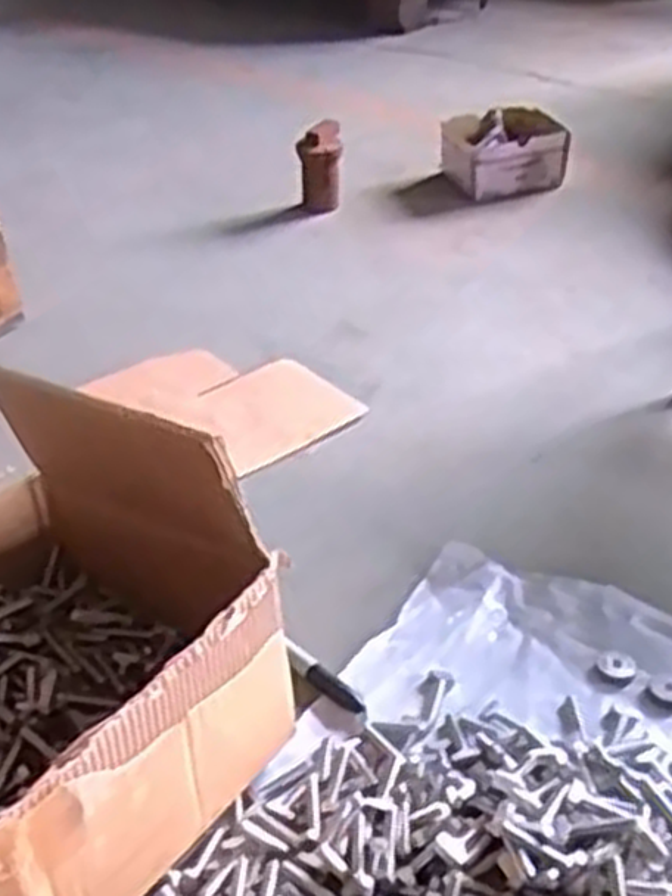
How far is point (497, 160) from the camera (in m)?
1.71
